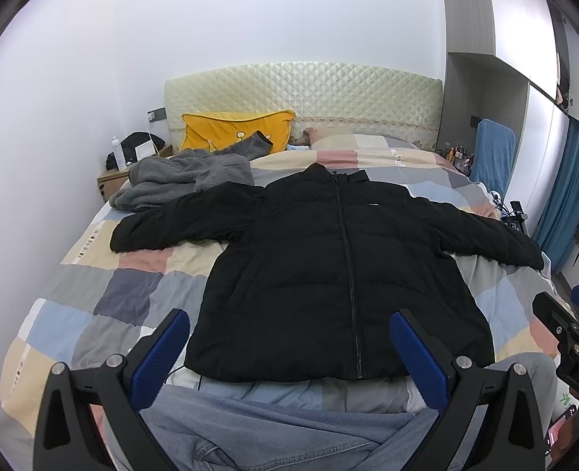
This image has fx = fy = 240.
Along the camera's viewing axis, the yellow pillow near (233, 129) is 115 centimetres out.
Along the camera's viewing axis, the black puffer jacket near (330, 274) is 40 centimetres out.
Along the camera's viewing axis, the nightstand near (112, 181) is 112 centimetres out.
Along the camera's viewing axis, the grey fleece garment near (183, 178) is 79 centimetres out.
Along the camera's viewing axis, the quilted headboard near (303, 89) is 115 centimetres out.
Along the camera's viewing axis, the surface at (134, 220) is 62 centimetres out.
